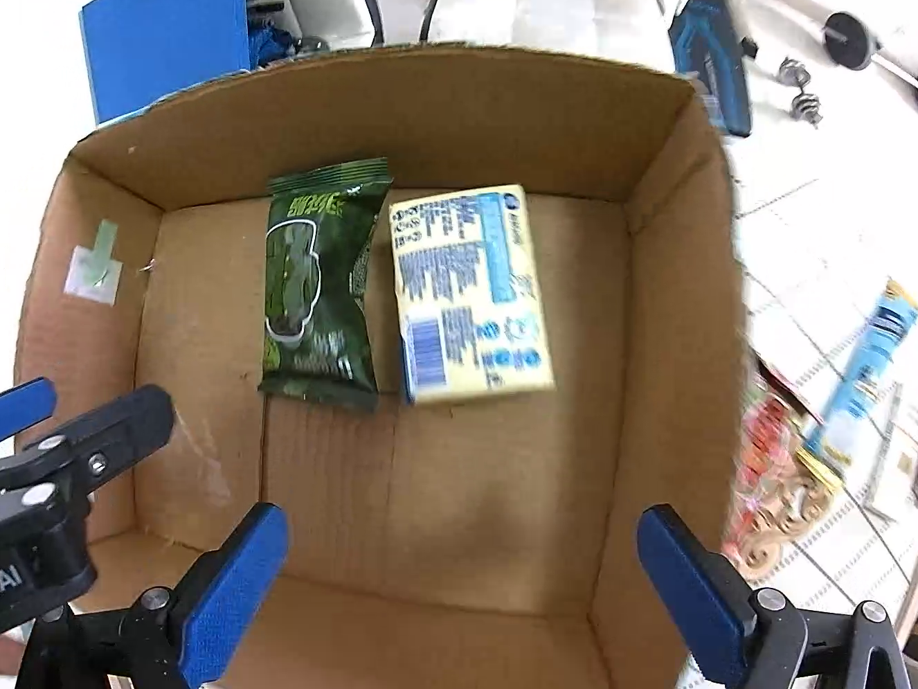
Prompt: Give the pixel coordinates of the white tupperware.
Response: The camera can't see the white tupperware from here.

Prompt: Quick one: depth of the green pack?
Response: Relative to the camera, the green pack sits at a depth of 178 millimeters.

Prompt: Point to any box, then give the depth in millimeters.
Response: column 500, row 469, 217 millimeters

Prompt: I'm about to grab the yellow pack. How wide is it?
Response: The breadth of the yellow pack is about 60 millimeters.

